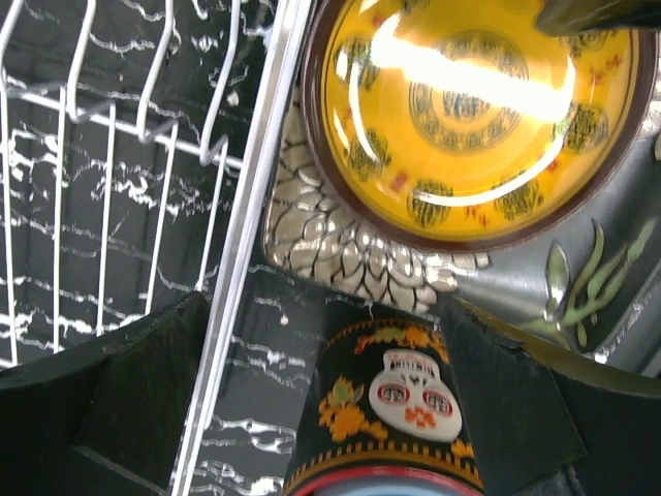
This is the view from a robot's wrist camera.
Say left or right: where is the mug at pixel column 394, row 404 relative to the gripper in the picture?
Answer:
Right
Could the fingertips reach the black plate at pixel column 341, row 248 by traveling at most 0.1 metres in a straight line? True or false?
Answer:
True
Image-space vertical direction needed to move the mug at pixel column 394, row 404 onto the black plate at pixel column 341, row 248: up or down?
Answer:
Up
